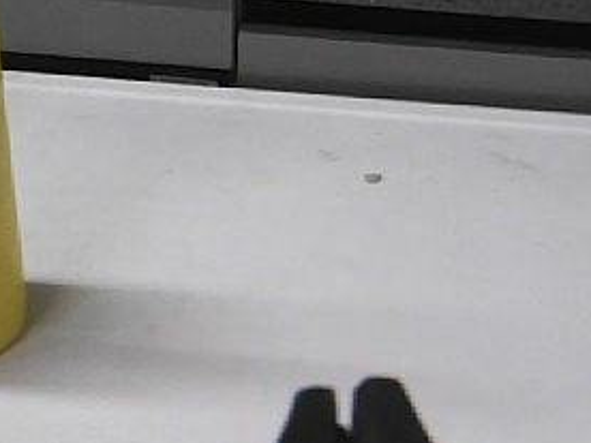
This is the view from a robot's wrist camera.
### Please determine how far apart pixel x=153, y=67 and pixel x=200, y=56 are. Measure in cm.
2.9 cm

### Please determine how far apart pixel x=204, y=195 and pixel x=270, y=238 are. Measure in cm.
4.8 cm

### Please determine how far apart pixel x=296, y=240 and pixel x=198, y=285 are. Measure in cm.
5.3 cm

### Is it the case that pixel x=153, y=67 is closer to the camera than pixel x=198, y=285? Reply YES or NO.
NO

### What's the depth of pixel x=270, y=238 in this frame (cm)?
46.4 cm

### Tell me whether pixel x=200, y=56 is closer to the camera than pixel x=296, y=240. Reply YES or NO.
NO

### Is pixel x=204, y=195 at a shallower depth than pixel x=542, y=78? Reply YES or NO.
YES

